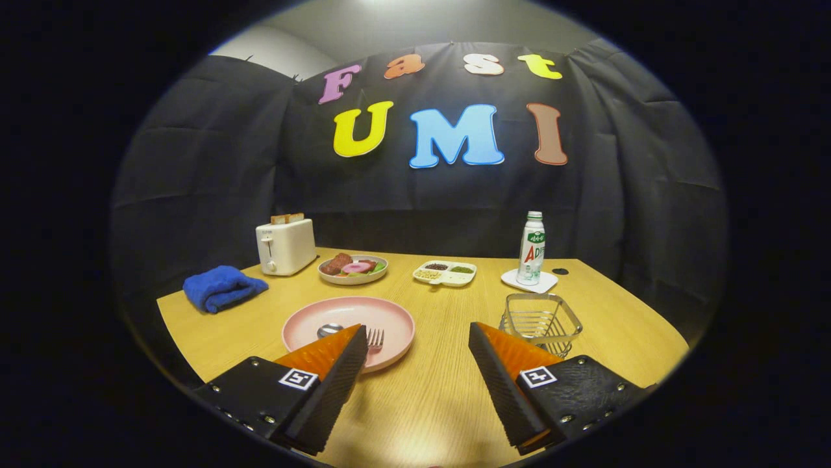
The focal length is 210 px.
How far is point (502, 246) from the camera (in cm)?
72.8
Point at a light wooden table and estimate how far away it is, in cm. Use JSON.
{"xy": [428, 383], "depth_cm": 19.9}
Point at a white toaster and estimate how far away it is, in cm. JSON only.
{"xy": [284, 246], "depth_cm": 51.6}
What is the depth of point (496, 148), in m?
0.647
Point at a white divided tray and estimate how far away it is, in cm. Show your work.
Location: (445, 272)
Edge pixels: (414, 270), (475, 276)
Apparent size = √((475 - 414)² + (276 - 270)²) = 61 px
Physical size ≈ 16.3 cm
Distance = focal length · physical size / apparent size = 210 · 16.3 / 61 = 56.1 cm
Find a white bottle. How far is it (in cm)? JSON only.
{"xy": [532, 247], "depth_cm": 43.6}
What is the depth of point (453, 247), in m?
0.778
